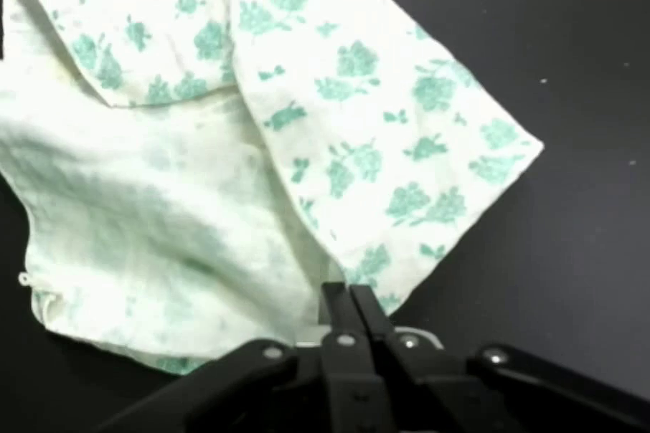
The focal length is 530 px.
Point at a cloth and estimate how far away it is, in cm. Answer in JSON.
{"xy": [249, 149], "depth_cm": 20.0}
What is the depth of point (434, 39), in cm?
21.1
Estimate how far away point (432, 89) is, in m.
0.19
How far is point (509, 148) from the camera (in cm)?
17.9
